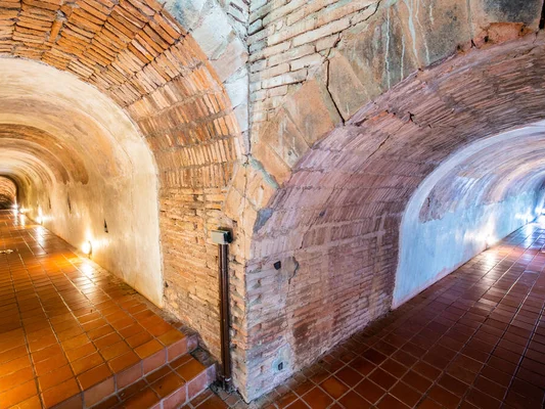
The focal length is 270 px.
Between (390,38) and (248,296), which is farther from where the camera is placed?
(248,296)

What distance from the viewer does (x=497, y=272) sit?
7978 millimetres

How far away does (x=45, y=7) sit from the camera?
6.95ft

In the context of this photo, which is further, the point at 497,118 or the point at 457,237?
the point at 457,237

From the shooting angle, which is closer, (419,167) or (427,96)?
(427,96)

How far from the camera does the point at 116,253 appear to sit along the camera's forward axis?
19.1 feet

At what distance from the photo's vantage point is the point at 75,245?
8735 mm

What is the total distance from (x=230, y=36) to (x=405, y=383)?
4.52 meters

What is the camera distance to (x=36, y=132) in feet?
20.7

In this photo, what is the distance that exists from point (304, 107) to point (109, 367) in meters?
3.63

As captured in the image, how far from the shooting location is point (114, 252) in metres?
5.91

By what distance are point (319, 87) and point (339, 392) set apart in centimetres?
352

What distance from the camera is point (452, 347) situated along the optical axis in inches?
170

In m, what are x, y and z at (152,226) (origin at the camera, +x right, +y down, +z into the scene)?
(-2.01, 0.37, 4.44)

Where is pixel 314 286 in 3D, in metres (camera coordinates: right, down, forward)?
(0.57, 1.14, 3.73)

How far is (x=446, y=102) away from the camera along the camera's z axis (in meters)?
2.34

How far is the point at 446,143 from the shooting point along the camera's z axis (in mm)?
3597

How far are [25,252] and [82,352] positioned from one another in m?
7.33

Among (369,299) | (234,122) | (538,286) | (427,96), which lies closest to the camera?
(427,96)

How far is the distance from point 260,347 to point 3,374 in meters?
2.96

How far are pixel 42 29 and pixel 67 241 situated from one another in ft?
30.5

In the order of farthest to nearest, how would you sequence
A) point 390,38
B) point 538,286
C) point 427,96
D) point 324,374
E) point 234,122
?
point 538,286, point 324,374, point 234,122, point 427,96, point 390,38

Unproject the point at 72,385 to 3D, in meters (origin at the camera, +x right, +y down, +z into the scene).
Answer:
(-2.18, 1.97, 2.85)
